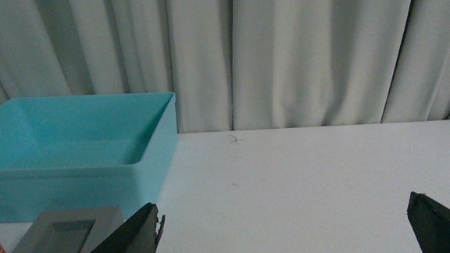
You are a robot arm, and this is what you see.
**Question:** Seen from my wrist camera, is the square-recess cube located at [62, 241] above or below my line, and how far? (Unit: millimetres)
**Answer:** down by 207

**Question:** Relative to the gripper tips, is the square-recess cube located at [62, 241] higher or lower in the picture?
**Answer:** lower

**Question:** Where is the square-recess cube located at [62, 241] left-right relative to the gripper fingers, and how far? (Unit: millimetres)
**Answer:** left by 215

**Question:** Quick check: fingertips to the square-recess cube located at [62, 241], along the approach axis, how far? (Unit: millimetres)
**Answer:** 164

